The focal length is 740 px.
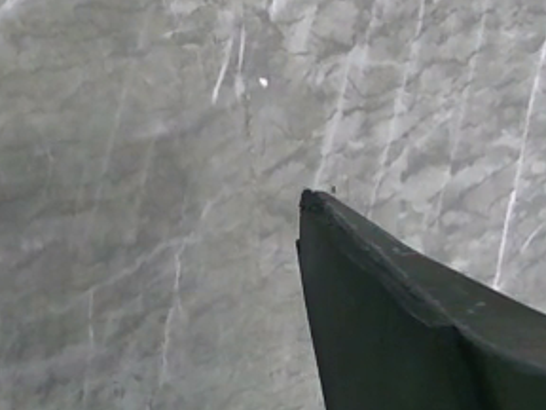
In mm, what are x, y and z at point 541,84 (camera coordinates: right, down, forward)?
(122, -56, 360)

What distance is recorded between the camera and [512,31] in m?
0.348

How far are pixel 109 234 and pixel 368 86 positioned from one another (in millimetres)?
123

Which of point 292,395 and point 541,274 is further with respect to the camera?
point 541,274

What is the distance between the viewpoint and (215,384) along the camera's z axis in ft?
0.928

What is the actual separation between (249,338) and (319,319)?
153mm

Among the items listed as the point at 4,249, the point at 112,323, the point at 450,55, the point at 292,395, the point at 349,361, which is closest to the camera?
the point at 349,361

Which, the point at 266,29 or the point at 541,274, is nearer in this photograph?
the point at 266,29

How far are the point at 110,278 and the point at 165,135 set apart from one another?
53mm

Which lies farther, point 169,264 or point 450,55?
point 450,55

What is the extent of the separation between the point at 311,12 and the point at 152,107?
0.254 ft

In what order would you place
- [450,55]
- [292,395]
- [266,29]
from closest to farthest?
1. [266,29]
2. [292,395]
3. [450,55]

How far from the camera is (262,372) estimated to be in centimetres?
29.3

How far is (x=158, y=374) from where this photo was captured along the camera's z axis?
10.62 inches

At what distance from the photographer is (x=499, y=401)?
71 mm

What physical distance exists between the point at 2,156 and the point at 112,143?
3.8 centimetres

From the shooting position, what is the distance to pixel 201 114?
0.879ft

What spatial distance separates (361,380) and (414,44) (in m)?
0.229

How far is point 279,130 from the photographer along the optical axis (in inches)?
11.28

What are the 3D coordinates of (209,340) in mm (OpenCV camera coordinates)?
(-24, 49, 280)

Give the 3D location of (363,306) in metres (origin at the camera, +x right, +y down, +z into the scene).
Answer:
(0.012, 0.014, 0.111)

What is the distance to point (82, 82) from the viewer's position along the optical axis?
24.2cm

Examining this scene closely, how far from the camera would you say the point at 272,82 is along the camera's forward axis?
282mm
